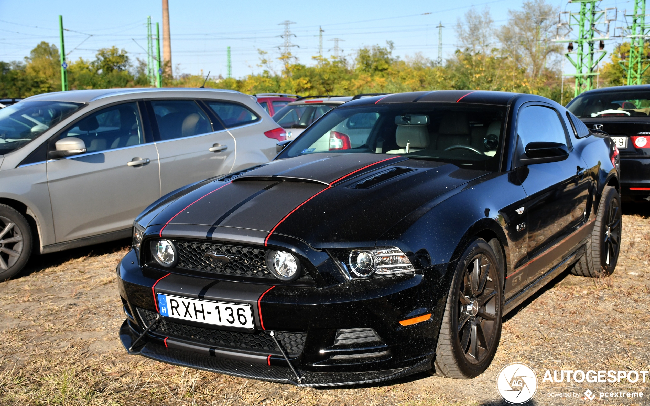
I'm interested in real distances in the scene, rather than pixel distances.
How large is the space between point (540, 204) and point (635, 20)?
3401 cm

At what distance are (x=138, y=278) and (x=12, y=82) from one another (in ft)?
122

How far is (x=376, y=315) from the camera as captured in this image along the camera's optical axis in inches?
96.4

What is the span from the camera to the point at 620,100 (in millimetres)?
7094

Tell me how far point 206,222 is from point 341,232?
27.0 inches

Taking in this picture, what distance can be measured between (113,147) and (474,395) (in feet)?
13.2

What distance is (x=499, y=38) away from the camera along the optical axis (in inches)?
1751

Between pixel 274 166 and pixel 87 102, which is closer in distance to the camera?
pixel 274 166

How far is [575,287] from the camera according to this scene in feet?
14.9

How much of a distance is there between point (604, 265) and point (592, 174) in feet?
2.64

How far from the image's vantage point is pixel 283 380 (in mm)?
2434

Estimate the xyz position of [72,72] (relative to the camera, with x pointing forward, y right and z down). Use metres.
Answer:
(45.31, -20.13, -10.42)

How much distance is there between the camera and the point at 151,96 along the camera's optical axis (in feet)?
18.9

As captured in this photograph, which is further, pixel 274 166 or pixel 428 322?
pixel 274 166

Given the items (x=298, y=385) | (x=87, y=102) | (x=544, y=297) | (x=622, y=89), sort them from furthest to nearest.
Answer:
1. (x=622, y=89)
2. (x=87, y=102)
3. (x=544, y=297)
4. (x=298, y=385)

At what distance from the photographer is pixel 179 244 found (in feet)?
9.29

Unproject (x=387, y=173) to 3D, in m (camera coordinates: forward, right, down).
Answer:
(3.19, 0.35, -0.17)

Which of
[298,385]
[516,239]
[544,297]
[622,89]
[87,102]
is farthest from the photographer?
[622,89]

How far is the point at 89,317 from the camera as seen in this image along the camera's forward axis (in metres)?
3.95

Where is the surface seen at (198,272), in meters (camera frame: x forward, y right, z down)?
(2.73, -0.60, 0.33)

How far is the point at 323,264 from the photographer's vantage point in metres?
2.48

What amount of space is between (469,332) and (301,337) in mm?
916

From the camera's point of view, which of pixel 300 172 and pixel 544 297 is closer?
pixel 300 172
